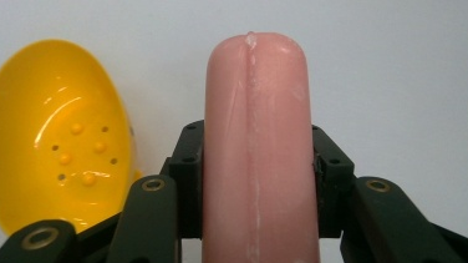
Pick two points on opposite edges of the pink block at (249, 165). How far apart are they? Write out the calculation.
Real size ≈ 3.2 cm
Endpoints: (204, 165), (311, 165)
Size in pixels = 311 − 204 = 107 px
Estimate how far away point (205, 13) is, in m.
0.252
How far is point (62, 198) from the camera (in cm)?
15.9
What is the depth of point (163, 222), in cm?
6.3
